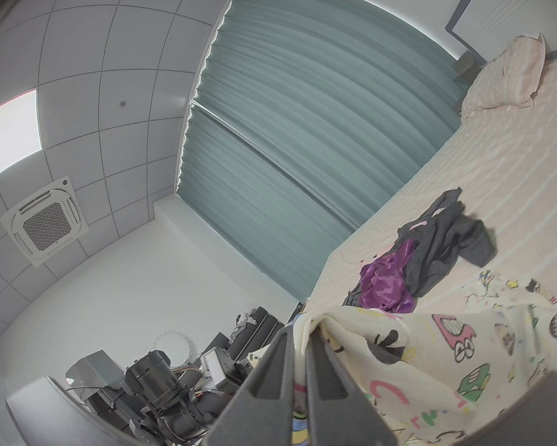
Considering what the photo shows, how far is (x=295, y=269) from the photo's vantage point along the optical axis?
2420 millimetres

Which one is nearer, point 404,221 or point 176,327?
point 404,221

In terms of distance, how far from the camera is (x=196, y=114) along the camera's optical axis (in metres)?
2.111

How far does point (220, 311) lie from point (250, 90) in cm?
283.6

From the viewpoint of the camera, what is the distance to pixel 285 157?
1.802 metres

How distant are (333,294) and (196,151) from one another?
2500 millimetres

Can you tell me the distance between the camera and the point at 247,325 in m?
2.166

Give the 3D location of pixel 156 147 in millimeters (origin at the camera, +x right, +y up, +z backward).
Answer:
(-1645, 1022, -2122)

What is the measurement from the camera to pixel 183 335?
2.052 meters

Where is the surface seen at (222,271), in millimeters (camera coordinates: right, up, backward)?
(-821, -691, -2536)

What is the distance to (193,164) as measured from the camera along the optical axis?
253.4 centimetres

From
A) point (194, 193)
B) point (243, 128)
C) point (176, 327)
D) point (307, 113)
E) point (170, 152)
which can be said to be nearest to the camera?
point (307, 113)

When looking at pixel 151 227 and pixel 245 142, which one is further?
pixel 151 227

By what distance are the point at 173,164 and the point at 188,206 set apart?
751 millimetres

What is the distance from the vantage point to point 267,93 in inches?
62.30

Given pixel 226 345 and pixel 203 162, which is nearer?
pixel 226 345

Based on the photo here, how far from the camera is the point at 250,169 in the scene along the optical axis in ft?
6.809

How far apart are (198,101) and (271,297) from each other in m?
2.862

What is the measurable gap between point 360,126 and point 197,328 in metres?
3.026

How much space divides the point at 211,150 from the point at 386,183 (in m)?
2.078

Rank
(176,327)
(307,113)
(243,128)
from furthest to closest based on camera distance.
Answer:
(176,327) → (243,128) → (307,113)

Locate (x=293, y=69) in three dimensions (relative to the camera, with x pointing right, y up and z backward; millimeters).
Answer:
(106, 1384, -1369)

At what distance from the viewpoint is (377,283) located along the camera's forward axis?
456 mm
